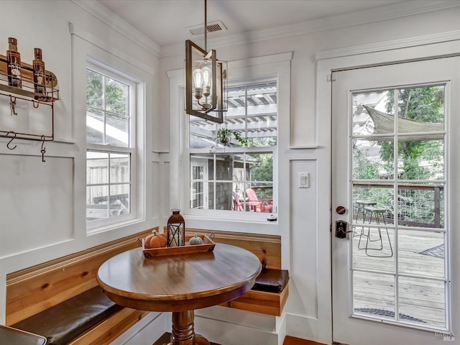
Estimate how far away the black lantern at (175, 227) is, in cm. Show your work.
Endpoints: (175, 208), (175, 246)
Real span ≈ 25.7 cm
Apparent span = 246 - 208 = 38 px
Focal length ≈ 270 px
Depth = focal length · real span / apparent span = 270 · 25.7 / 38 = 182.6 cm
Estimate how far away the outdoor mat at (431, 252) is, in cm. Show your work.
Endpoints: (418, 253), (444, 244)
Real span ≈ 20.0 cm
Apparent span = √((444 - 418)² + (253 - 244)²) = 28 px
Depth = focal length · real span / apparent span = 270 · 20.0 / 28 = 192.9 cm
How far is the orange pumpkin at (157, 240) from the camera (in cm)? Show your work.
Endpoints: (155, 230), (155, 248)
Real span ≈ 12.0 cm
Apparent span = 248 - 230 = 18 px
Depth = focal length · real span / apparent span = 270 · 12.0 / 18 = 180.0 cm
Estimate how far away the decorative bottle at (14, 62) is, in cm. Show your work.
Endpoints: (12, 37), (15, 87)
Real span ≈ 26.7 cm
Apparent span = √((15 - 12)² + (87 - 37)²) = 50 px
Depth = focal length · real span / apparent span = 270 · 26.7 / 50 = 144.2 cm
